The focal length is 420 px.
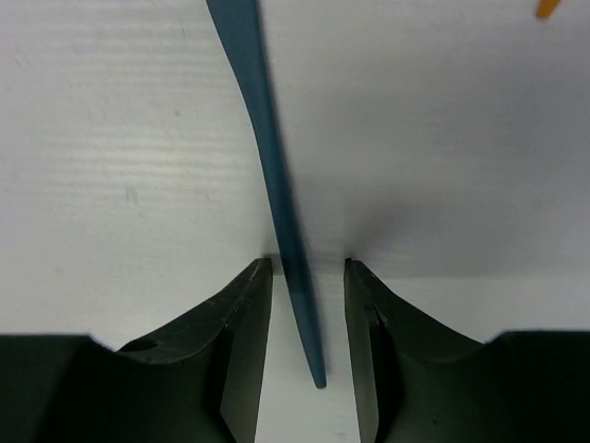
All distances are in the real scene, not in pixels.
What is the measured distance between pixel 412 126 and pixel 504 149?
29 mm

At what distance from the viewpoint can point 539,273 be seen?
0.470 ft

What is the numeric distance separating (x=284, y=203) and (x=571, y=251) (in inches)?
3.87

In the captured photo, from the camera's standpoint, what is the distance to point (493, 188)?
12.8 centimetres

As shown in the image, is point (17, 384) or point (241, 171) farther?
point (241, 171)

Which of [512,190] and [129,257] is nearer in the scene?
[512,190]

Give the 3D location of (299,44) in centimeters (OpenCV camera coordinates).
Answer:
(0.1, -4.8, 11.1)

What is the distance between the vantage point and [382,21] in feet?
0.348

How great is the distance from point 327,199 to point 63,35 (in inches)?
3.49

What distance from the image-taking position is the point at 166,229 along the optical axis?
0.145 metres

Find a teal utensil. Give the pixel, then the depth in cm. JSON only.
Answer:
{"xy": [272, 150], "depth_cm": 12.6}

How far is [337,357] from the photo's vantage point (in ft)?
0.565

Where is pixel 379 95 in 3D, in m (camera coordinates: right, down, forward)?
(0.024, -0.036, 0.116)

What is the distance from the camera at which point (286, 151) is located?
127 millimetres

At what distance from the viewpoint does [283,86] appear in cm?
11.7

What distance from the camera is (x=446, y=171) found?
0.126 m

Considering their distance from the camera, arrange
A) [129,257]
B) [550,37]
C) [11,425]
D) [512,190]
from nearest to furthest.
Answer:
[11,425] < [550,37] < [512,190] < [129,257]
